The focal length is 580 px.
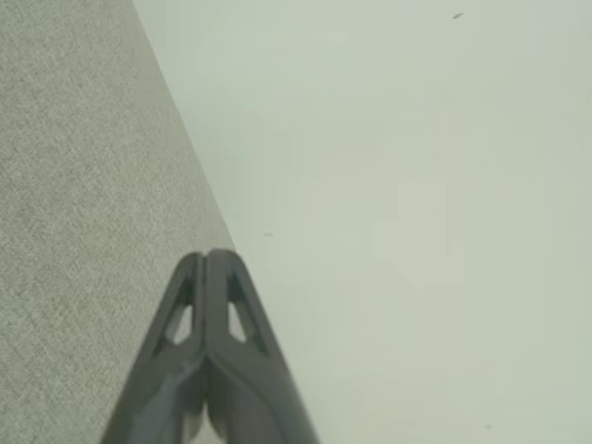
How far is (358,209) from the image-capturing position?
0.567 metres

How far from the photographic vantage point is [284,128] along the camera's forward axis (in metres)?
0.522

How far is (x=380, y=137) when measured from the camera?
1.726ft

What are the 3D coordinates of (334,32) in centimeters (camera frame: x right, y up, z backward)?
(3.0, 15.5, -48.6)

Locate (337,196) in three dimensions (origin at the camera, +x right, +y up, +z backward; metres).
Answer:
(0.038, 0.024, -0.559)

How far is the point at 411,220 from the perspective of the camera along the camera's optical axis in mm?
576

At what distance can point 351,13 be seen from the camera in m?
0.481

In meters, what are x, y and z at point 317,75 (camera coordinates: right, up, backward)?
(0.017, 0.124, -0.500)

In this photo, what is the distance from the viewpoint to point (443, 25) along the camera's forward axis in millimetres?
489

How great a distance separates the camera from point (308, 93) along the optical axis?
507 millimetres

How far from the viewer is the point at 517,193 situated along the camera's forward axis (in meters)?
0.565

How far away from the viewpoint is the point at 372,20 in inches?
19.03
